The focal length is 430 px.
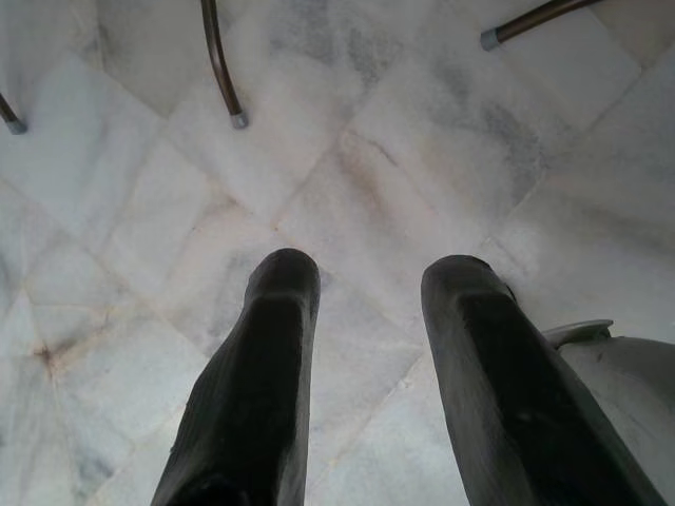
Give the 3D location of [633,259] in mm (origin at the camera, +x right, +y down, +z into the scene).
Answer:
(382, 11, 551)

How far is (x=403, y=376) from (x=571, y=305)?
0.25 m

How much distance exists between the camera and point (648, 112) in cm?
54.2

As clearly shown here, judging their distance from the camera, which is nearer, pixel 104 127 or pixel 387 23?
pixel 387 23

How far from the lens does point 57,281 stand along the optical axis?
0.75 metres

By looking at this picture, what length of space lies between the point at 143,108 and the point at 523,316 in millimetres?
759

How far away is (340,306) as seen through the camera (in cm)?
63.5

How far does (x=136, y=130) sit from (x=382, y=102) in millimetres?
407

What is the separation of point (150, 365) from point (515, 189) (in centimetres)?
62.9

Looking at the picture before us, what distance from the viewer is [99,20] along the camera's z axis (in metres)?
0.73

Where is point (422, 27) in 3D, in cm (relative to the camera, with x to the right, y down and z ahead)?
(11.7, -31.4, 60.0)

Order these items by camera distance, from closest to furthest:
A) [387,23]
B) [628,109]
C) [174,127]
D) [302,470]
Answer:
[302,470], [628,109], [387,23], [174,127]

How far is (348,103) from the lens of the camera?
0.62 m

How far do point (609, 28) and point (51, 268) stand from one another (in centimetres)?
93.5

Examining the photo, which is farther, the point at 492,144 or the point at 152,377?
the point at 152,377

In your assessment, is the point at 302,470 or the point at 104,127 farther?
the point at 104,127

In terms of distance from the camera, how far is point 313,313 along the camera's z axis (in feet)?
0.33

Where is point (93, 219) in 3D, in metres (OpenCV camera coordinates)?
(-0.419, -0.053, 0.729)

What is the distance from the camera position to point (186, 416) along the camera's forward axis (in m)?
0.07

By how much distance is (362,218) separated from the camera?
62.5 cm

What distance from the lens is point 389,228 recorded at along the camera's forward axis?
0.62 meters

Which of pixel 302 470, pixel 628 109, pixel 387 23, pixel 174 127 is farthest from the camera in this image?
pixel 174 127

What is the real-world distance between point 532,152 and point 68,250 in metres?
0.76
